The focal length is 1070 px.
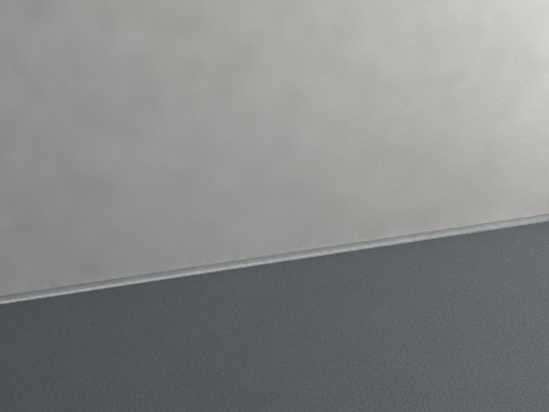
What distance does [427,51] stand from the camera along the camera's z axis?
17.1 feet

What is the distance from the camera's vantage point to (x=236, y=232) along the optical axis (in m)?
5.34

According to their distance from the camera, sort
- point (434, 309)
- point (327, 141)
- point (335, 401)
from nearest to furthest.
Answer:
point (335, 401)
point (434, 309)
point (327, 141)

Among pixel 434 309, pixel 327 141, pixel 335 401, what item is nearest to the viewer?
pixel 335 401

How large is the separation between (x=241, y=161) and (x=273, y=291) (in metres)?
0.64

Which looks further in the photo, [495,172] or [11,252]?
[495,172]

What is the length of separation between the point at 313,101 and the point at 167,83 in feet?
2.32

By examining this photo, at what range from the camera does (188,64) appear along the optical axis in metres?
4.94

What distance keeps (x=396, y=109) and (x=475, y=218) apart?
0.79 metres

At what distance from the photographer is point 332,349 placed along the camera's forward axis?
15.3 feet

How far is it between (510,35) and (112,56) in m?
1.93

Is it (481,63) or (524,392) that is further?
(481,63)

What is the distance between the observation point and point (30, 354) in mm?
4714

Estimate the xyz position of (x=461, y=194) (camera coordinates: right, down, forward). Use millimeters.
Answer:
(966, -58, 5577)

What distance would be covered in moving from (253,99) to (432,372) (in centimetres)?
154

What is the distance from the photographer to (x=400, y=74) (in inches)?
206

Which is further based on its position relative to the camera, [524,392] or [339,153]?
[339,153]

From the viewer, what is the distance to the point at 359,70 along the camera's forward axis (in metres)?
5.16

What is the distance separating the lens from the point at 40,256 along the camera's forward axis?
5.13 meters

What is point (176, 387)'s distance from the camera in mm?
4434

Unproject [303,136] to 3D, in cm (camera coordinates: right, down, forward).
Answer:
(14, -33, 523)

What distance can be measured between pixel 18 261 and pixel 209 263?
0.93m

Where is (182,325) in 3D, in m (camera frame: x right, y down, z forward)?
(-0.42, 0.55, 4.89)
